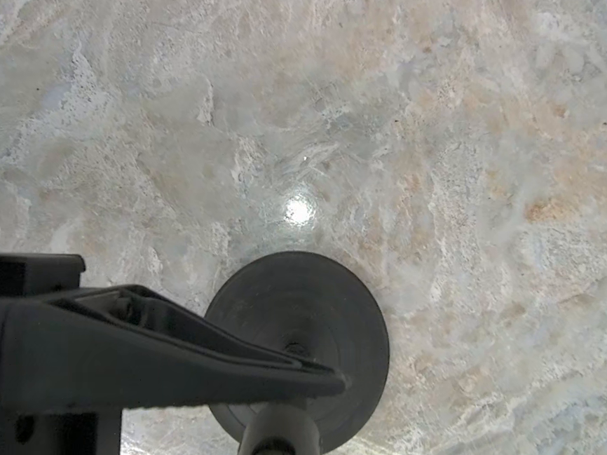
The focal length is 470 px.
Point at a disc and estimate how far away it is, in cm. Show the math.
Pixel: (291, 303)
Edges: (251, 262), (376, 405)
Span in pixels = √((376 − 251)² + (405 − 262)²) = 190 px
Real span ≈ 11.1 cm
Distance = focal length × real span ÷ span in pixels = 470 × 11.1 ÷ 190 = 27.5 cm
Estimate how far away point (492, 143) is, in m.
0.30
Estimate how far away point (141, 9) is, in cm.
28.9
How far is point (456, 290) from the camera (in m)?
0.30
